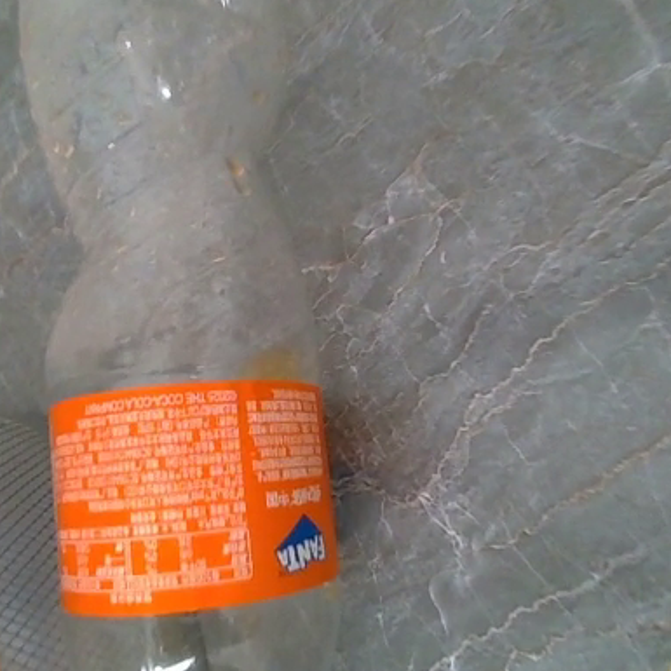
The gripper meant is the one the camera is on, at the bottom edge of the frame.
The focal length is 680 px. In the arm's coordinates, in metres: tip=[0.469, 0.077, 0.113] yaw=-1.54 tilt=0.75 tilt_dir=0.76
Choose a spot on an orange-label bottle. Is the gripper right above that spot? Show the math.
Orange-label bottle: pixel (196, 504)
Spot straight below the gripper: (527, 565)
Offset right in the image ≈ -0.052 m
Offset up in the image ≈ 0.018 m
Image right, in the arm's axes = (cos(yaw), sin(yaw)) = (cos(-1.54), sin(-1.54)) = (0.031, -1.000)
Image up, in the arm's axes = (-sin(yaw), cos(yaw)) = (1.000, 0.031)
Move = offset right × image right + offset up × image up = -0.052 × (0.031, -1.000) + 0.018 × (1.000, 0.031) = (0.016, 0.053) m
Goal = tip + move = (0.469, 0.077) + (0.016, 0.053) = (0.485, 0.130) m
Distance to move = √(0.016² + 0.053²) = 0.055 m
Lined up (within 0.02 m)? 0.055 ≥ 0.02, so no
